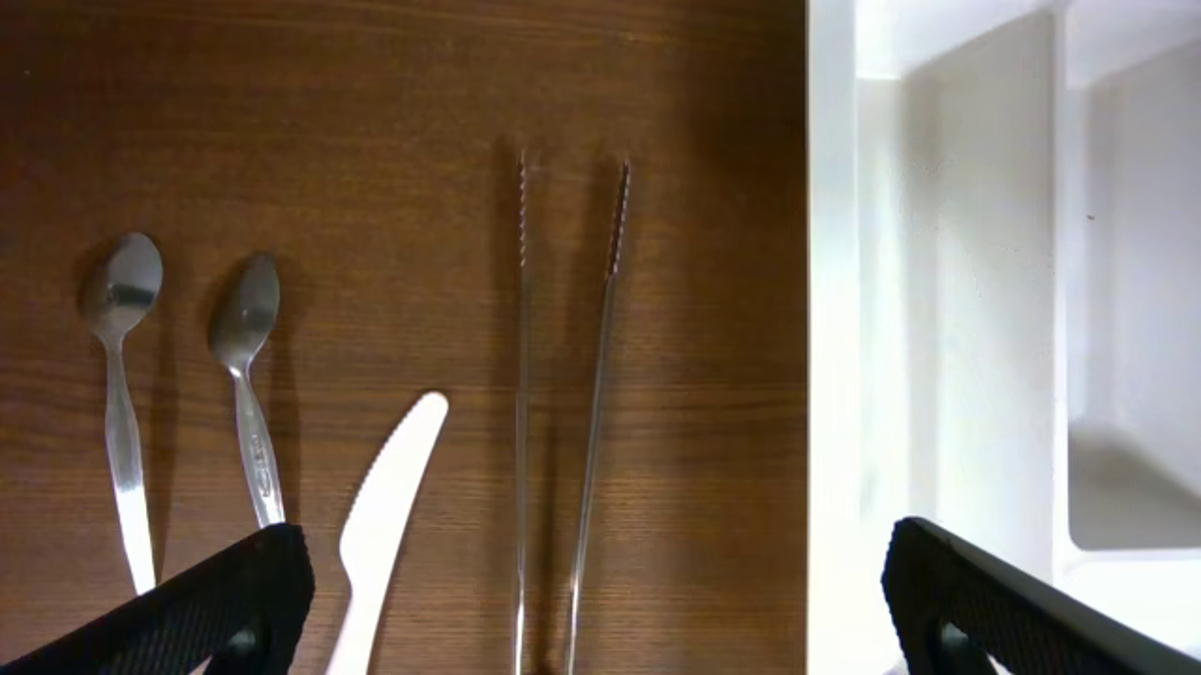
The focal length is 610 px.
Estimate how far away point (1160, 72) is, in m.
0.24
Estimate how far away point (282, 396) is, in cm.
23.6
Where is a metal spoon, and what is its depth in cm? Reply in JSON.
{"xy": [244, 319], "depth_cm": 23.3}
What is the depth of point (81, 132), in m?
0.23
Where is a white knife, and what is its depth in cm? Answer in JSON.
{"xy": [372, 531], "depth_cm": 23.7}
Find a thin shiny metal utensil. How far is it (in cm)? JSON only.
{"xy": [119, 297], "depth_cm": 22.9}
